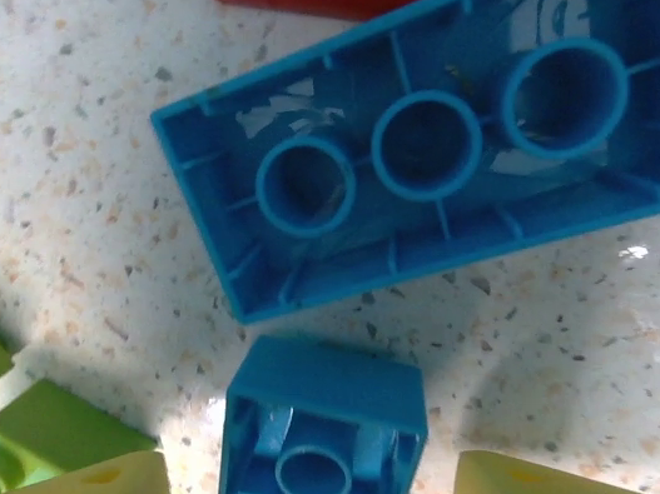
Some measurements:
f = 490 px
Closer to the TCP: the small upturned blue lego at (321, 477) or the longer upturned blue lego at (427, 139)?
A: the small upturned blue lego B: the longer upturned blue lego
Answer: A
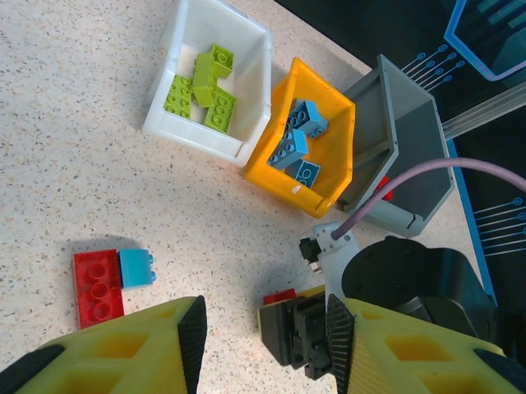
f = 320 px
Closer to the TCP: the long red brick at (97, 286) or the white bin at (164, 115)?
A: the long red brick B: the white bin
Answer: A
